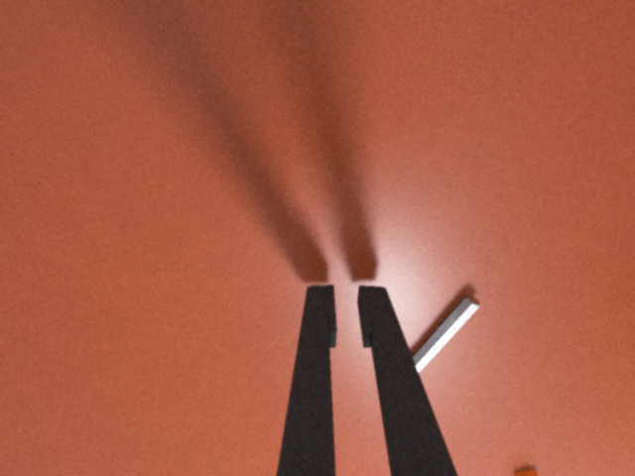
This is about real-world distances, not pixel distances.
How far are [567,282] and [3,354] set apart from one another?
172mm

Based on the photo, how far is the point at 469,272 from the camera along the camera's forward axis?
0.105 metres

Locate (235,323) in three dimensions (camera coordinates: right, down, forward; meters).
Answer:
(-0.025, 0.026, 0.114)

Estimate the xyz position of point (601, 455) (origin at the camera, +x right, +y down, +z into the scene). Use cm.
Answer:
(12.7, 9.7, 16.8)

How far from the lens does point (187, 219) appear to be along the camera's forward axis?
0.304 feet

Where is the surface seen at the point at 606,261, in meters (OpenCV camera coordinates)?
(0.080, 0.006, 0.105)

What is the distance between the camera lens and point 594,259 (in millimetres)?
104

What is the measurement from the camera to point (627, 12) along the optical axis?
0.071 m

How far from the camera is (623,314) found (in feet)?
0.385

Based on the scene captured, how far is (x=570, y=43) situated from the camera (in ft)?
0.241

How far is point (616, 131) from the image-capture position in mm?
84

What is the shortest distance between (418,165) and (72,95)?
0.074 meters

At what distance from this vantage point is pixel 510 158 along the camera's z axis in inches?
3.40

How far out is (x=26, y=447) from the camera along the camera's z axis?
0.487 ft
